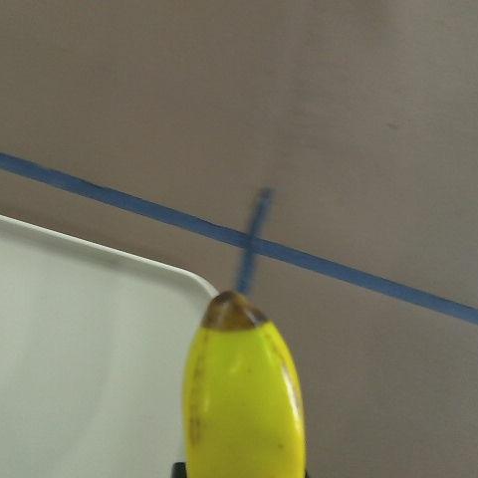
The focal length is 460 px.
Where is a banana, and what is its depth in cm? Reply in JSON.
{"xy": [242, 410], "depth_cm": 13.9}
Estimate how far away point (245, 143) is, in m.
0.32
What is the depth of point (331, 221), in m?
0.32
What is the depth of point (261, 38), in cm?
32.6
